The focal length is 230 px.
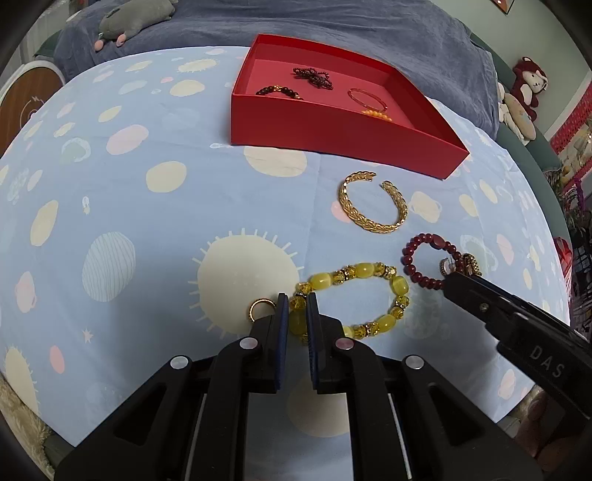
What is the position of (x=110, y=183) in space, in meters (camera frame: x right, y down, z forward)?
(-0.150, -0.046, 0.134)

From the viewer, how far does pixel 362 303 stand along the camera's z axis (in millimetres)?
136

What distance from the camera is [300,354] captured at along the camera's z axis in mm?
114

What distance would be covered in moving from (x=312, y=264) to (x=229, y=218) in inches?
2.40

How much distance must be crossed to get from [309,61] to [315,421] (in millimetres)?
435

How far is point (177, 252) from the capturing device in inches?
4.94

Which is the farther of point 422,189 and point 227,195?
point 422,189

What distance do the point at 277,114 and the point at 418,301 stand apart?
17.1 centimetres

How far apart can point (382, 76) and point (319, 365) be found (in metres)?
0.434

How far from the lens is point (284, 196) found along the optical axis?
16.0 centimetres

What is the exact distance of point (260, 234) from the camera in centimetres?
14.3

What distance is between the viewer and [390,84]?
12.15 inches

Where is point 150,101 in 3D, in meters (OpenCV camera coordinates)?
(-0.173, -0.164, 0.190)

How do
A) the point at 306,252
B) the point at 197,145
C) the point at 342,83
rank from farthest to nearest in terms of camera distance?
the point at 342,83 → the point at 197,145 → the point at 306,252

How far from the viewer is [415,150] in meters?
0.183

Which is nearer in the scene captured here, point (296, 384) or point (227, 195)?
point (296, 384)

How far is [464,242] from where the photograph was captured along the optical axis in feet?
0.607
